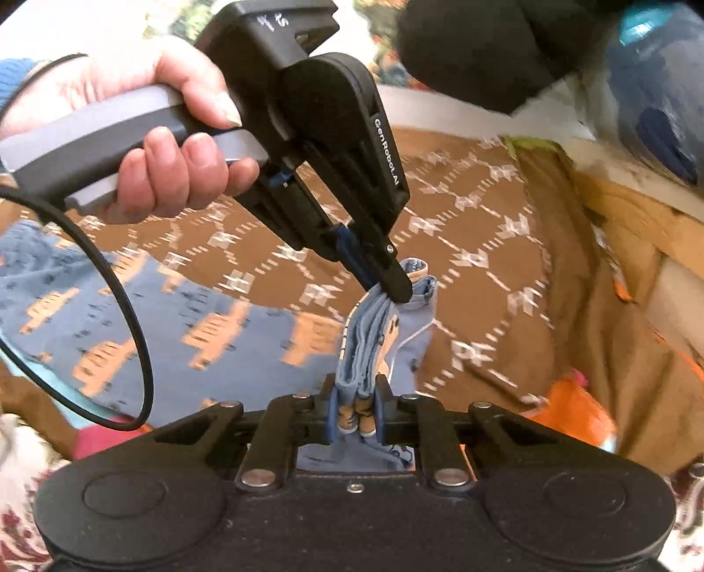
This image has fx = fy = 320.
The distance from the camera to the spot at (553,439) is 6.4 cm.
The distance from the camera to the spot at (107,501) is 3.7 cm.
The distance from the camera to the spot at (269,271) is 35.3 cm.
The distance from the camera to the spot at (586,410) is 13.3 cm.
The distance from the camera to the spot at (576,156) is 47.9 cm.
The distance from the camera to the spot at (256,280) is 34.7 cm.
